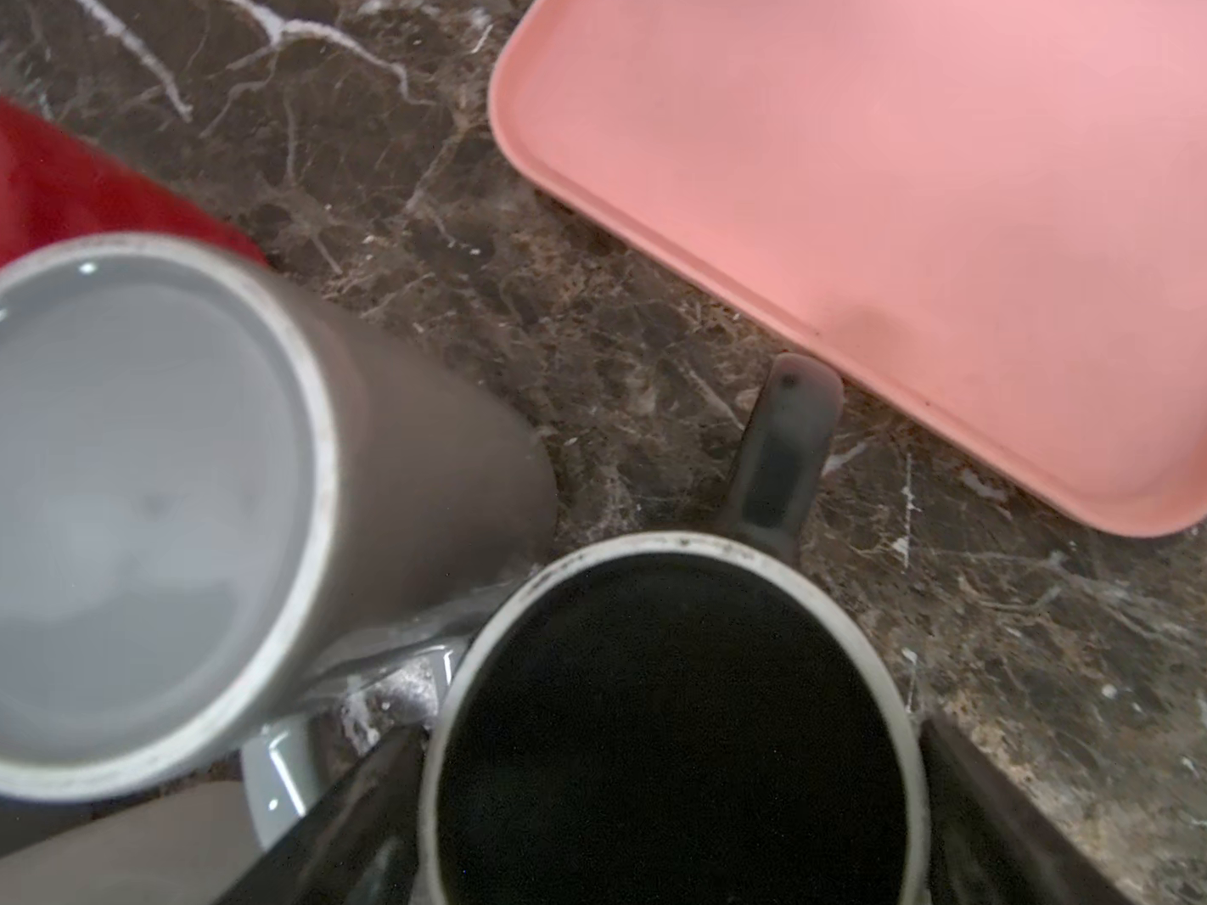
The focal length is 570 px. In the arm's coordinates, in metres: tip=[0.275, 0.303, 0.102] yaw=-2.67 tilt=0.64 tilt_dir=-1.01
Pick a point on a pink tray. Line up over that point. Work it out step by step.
Pink tray: pixel (1015, 155)
Where the gripper would land: (667, 754)
Offset right in the image ≈ 0.116 m
Offset up in the image ≈ 0.155 m
Image right, in the arm's axes = (cos(yaw), sin(yaw)) = (cos(-2.67), sin(-2.67)) = (-0.891, -0.454)
Image up, in the arm's axes = (-sin(yaw), cos(yaw)) = (0.454, -0.891)
Move = offset right * image right + offset up * image up = 0.116 * (-0.891, -0.454) + 0.155 * (0.454, -0.891) = (-0.033, -0.191) m
New position = tip + move = (0.275, 0.303) + (-0.033, -0.191) = (0.242, 0.112) m
Length of the move = sqrt((-0.033)^2 + (-0.191)^2) = 0.194 m
Lined up before the move (within 0.02 m)? 0.194 >= 0.02, so no
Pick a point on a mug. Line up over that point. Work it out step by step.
Mug: pixel (189, 495)
Where the gripper would land: (667, 754)
Offset right in the image ≈ -0.067 m
Offset up in the image ≈ 0.039 m
Image right, in the arm's axes = (cos(yaw), sin(yaw)) = (cos(-2.67), sin(-2.67)) = (-0.891, -0.454)
Image up, in the arm's axes = (-sin(yaw), cos(yaw)) = (0.454, -0.891)
Move = offset right * image right + offset up * image up = -0.067 * (-0.891, -0.454) + 0.039 * (0.454, -0.891) = (0.077, -0.004) m
New position = tip + move = (0.275, 0.303) + (0.077, -0.004) = (0.352, 0.299) m
Length of the move = sqrt(0.077^2 + (-0.004)^2) = 0.077 m
Lined up before the move (within 0.02 m)? 0.077 >= 0.02, so no
